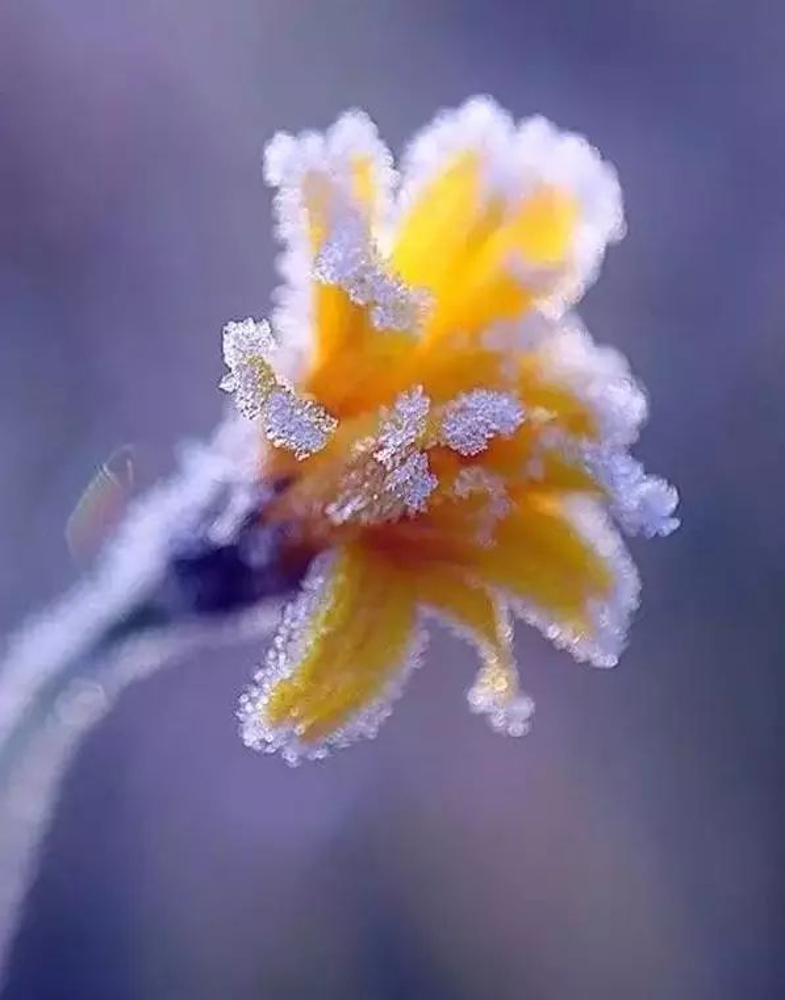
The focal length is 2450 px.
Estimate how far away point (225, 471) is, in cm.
8.0
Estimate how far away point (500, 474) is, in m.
0.078
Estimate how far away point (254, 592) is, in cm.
7.9
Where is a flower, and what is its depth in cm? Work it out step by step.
Pixel: (438, 415)
Edge pixels: (375, 730), (459, 109)
Size in pixels = √((459 - 375)² + (730 - 109)²) = 627 px
Real size ≈ 2.0 cm
Depth = focal length · real size / size in pixels = 2450 · 2.0 / 627 = 7.8 cm
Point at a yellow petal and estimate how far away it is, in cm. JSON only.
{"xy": [337, 650], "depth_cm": 7.8}
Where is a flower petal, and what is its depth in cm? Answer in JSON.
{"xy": [314, 217], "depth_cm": 7.8}
